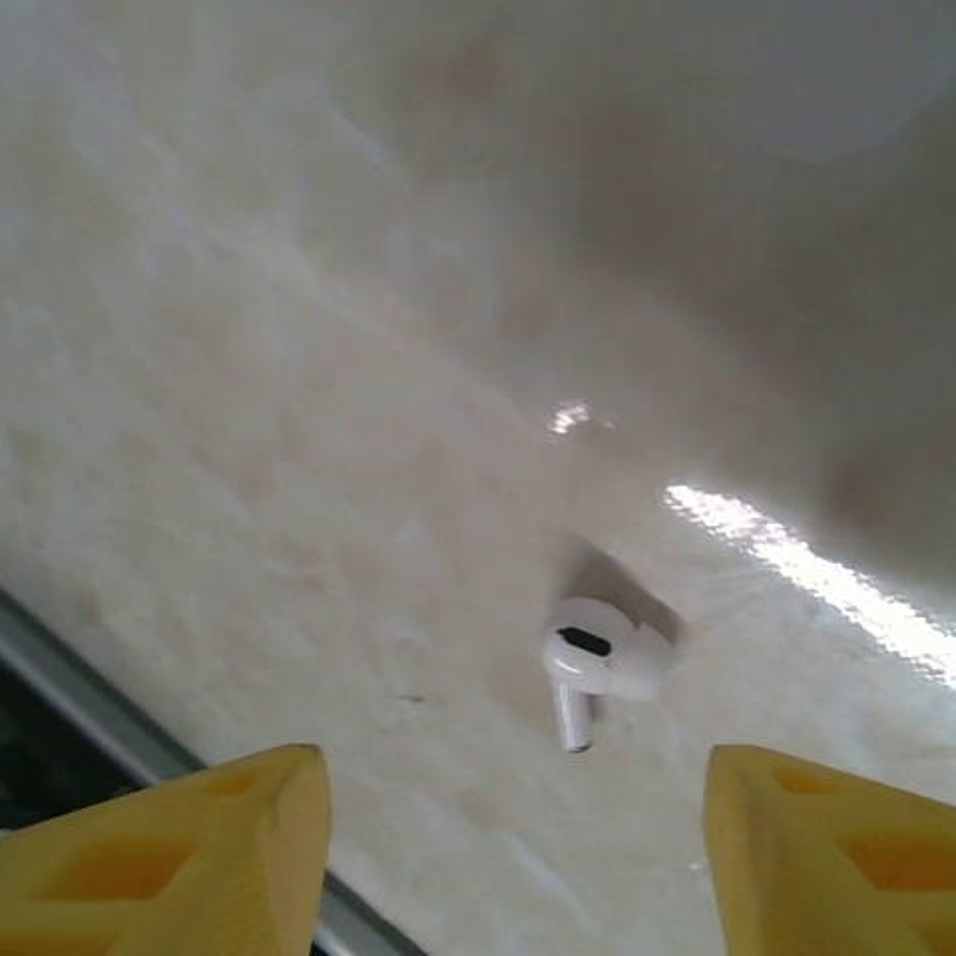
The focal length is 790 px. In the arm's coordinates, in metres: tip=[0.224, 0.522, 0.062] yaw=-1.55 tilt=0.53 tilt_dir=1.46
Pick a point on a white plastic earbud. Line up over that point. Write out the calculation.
White plastic earbud: at (598, 652)
Where the gripper would land: (659, 600)
Error right in the picture ~ -0.006 m
Error up in the picture ~ -0.006 m
Picture right, in the arm's axes = (cos(yaw), sin(yaw)) = (cos(-1.55), sin(-1.55)) = (0.021, -1.000)
Picture up, in the arm's axes = (-sin(yaw), cos(yaw)) = (1.000, 0.021)
Move = error right * picture right + error up * picture up = -0.006 * (0.021, -1.000) + (-0.006) * (1.000, 0.021) = (-0.006, 0.006) m
Target = tip + move = (0.224, 0.522) + (-0.006, 0.006) = (0.218, 0.528) m
Distance to move = sqrt((-0.006)**2 + 0.006**2) = 0.008 m
Lined up already (within 0.02 m)? 0.008 < 0.02, so yes
